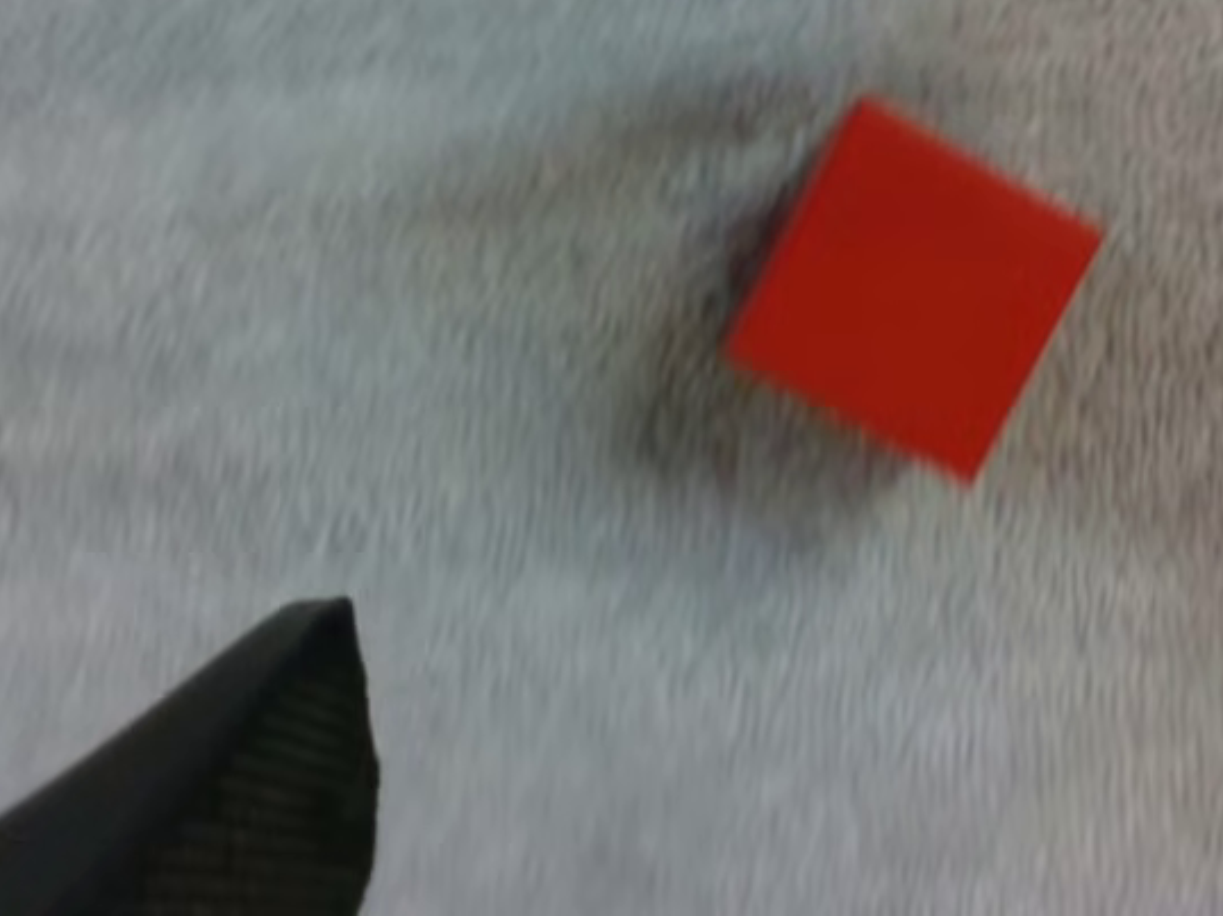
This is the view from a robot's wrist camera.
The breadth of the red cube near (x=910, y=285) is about 4.0cm.
